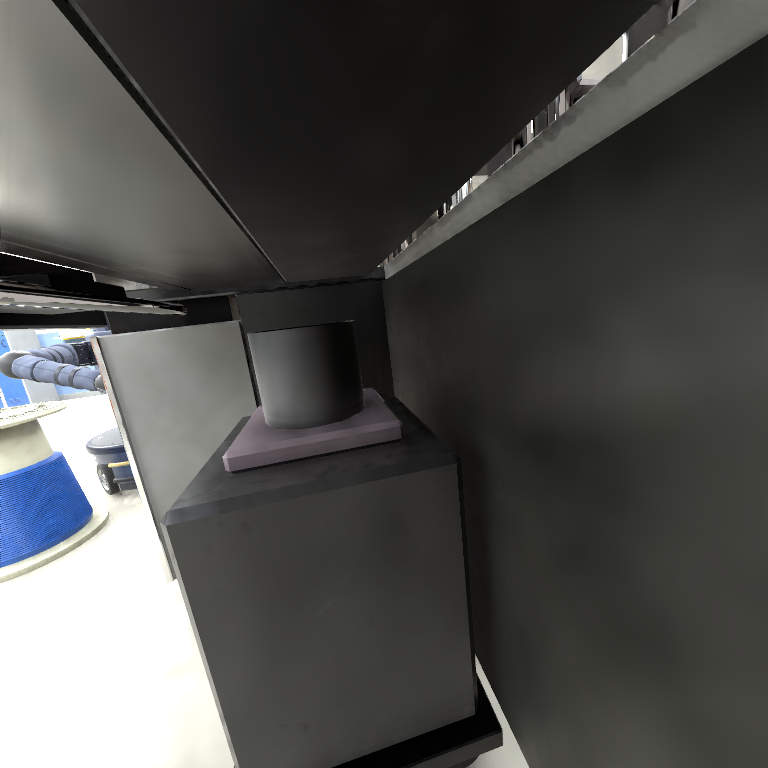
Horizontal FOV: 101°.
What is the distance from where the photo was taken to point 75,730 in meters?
0.58

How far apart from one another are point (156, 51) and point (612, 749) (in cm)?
48.6

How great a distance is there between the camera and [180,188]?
0.21m

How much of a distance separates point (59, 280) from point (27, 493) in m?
1.19

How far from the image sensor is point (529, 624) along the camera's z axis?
0.33m

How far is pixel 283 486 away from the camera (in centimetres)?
32.9

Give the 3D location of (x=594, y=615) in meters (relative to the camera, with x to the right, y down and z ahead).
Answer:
(0.158, 0.173, 0.235)

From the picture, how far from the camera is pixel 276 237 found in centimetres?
35.2

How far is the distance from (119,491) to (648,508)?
6.539 feet

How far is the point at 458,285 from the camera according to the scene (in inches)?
14.49

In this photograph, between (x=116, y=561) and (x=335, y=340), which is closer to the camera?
(x=335, y=340)

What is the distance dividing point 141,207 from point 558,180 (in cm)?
29.5

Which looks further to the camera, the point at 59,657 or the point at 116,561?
the point at 116,561

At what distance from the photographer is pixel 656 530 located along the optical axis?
177 millimetres

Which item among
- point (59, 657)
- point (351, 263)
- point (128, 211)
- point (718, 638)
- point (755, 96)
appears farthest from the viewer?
point (59, 657)

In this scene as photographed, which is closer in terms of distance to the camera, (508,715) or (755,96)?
(755,96)

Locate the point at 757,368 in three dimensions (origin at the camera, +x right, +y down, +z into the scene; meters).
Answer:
(0.149, -0.006, 0.125)

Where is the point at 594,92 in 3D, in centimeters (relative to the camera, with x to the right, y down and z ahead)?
(12.6, -17.4, 18.7)

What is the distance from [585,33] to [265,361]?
1.236ft

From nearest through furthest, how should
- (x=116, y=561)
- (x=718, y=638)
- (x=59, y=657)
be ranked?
(x=718, y=638), (x=59, y=657), (x=116, y=561)

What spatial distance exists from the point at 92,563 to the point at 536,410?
1451mm

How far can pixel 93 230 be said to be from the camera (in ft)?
0.87

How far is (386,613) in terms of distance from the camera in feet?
1.22
